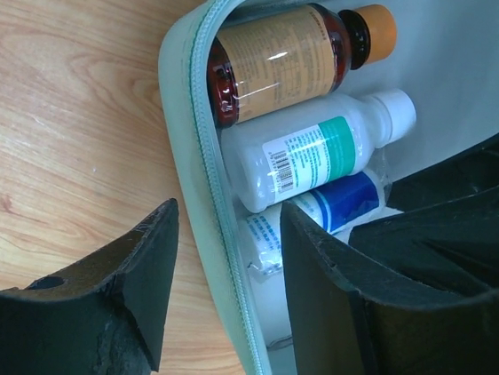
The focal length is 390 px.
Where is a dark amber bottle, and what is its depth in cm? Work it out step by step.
Location: (281, 59)
Edge pixels: (285, 12), (313, 96)
Size in the image = √((313 - 285)² + (96 - 12)²) = 89 px
Physical size ≈ 3.9 cm
Depth = focal length · physical size / size in the image = 390 · 3.9 / 89 = 17.1 cm
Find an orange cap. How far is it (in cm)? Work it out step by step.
Location: (376, 14)
Edge pixels: (372, 5), (384, 58)
Size in the image = √((384 - 372)² + (58 - 5)²) = 54 px
Physical size ≈ 2.6 cm
Depth = focal length · physical size / size in the image = 390 · 2.6 / 54 = 18.8 cm
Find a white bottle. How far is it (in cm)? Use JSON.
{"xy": [307, 144], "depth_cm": 17.8}
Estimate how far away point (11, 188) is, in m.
0.192
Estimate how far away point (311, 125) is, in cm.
18.0
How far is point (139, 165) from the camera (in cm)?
20.8
